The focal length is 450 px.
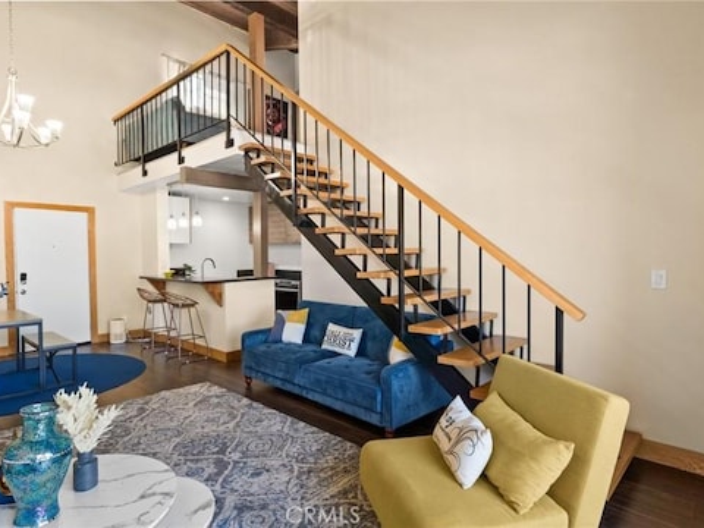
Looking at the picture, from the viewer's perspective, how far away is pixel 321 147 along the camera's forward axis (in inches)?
208

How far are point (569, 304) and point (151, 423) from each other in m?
3.09

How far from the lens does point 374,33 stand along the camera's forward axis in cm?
450

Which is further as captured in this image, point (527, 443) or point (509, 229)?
point (509, 229)

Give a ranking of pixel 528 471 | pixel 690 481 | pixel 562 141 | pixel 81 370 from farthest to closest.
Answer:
pixel 81 370
pixel 562 141
pixel 690 481
pixel 528 471

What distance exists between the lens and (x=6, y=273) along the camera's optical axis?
5.98 m

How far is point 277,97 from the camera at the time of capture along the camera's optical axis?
749cm

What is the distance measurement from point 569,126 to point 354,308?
234 cm

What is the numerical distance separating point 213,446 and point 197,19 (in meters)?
7.64

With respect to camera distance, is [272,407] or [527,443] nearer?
[527,443]

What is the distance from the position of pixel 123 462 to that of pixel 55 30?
21.9 ft

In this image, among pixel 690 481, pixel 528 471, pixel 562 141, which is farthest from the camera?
pixel 562 141

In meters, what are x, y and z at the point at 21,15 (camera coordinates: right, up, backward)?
(-4.40, 3.31, -6.04)

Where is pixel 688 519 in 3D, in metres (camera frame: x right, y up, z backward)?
(1.70, -1.29, -2.23)

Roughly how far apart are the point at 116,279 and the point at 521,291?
19.8 feet

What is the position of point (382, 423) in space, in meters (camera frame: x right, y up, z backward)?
(0.21, -1.11, -3.11)

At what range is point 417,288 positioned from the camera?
387 centimetres

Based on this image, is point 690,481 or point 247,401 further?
point 247,401

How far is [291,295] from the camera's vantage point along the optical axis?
7785mm

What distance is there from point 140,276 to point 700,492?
277 inches

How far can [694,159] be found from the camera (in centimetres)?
270

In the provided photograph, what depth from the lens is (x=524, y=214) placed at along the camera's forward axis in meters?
3.43

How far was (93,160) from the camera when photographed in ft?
21.9
